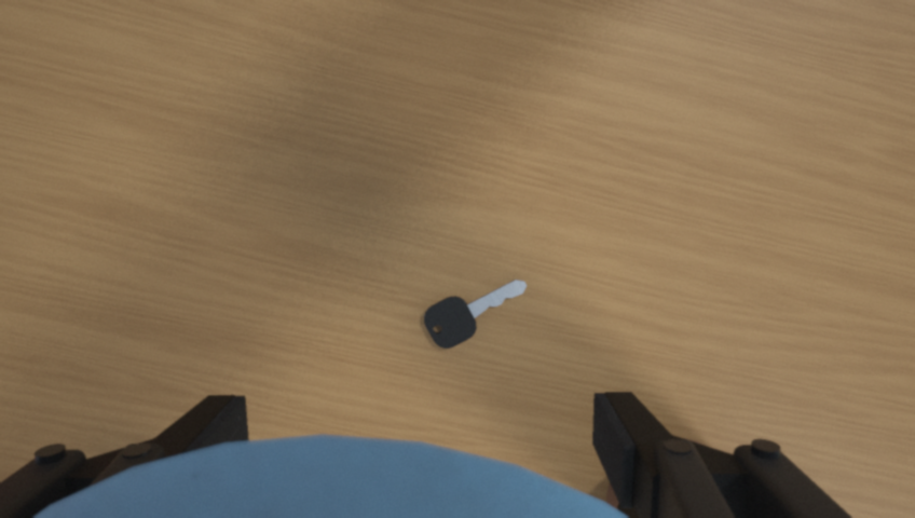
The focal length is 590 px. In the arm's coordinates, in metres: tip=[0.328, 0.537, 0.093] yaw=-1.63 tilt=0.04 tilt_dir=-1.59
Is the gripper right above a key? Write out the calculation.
Key: pixel (464, 314)
Where the gripper would land: (428, 294)
Error right in the picture ≈ 0.015 m
Error up in the picture ≈ -0.008 m
Picture right, in the arm's axes = (cos(yaw), sin(yaw)) = (cos(-1.63), sin(-1.63)) = (-0.059, -0.998)
Picture up, in the arm's axes = (-sin(yaw), cos(yaw)) = (0.998, -0.059)
Move = error right * picture right + error up * picture up = 0.015 * (-0.059, -0.998) + (-0.008) * (0.998, -0.059) = (-0.009, -0.014) m
Goal = tip + move = (0.328, 0.537) + (-0.009, -0.014) = (0.319, 0.523) m
Length of the move = sqrt((-0.009)^2 + (-0.014)^2) = 0.017 m
Lined up (within 0.02 m)? 0.017 < 0.02, so yes
